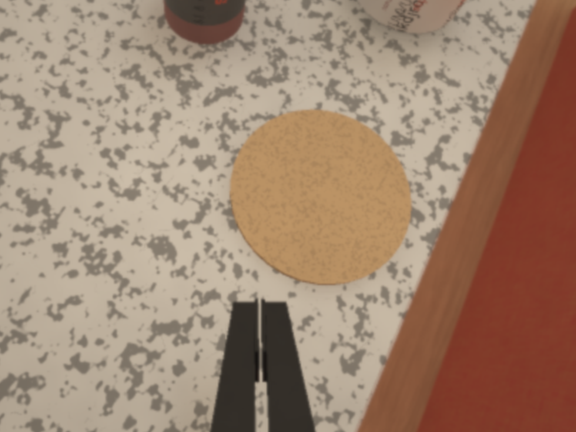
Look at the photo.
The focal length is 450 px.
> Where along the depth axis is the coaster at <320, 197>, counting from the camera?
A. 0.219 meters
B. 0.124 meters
A. 0.219 meters
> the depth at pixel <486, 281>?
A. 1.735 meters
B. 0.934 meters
B. 0.934 meters
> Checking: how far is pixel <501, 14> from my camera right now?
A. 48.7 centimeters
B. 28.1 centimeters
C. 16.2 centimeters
B. 28.1 centimeters
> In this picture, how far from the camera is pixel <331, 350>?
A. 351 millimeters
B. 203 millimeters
B. 203 millimeters
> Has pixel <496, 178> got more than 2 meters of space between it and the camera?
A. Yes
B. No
B. No
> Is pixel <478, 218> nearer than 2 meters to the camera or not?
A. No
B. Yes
B. Yes
